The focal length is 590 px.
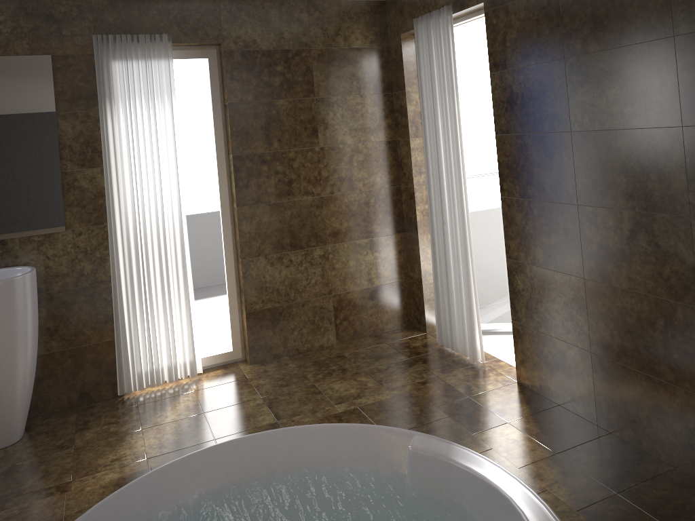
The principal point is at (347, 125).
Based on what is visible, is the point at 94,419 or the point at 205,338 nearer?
the point at 94,419

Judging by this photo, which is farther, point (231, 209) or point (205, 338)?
point (205, 338)

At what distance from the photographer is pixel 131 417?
11.0 feet

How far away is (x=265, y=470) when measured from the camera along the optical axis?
2.54m

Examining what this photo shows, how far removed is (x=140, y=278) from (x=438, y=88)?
88.6 inches

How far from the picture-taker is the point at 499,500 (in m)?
2.08

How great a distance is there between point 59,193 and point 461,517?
9.11 feet

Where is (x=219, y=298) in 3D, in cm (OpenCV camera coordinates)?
(-127, 172, 583)

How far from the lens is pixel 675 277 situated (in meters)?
2.38

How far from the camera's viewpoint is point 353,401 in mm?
3310

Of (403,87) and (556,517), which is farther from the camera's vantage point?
(403,87)

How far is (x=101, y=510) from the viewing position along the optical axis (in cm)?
219

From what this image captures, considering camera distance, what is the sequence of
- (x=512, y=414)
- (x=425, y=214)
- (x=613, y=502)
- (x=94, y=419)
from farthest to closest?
(x=425, y=214)
(x=94, y=419)
(x=512, y=414)
(x=613, y=502)

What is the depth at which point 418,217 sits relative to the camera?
430 cm

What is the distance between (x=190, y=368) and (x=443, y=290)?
5.64 feet

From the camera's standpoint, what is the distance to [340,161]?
14.1 feet

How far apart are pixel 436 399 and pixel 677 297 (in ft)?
4.80

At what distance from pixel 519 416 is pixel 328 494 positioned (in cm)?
114

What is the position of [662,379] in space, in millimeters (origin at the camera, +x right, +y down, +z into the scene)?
(1330, 1074, 2480)

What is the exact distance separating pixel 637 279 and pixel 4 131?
346cm

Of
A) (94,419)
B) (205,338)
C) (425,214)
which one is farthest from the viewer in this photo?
(205,338)

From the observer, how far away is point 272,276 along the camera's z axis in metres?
4.06

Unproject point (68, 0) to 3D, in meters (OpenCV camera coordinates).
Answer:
(-1.73, -0.77, 3.63)
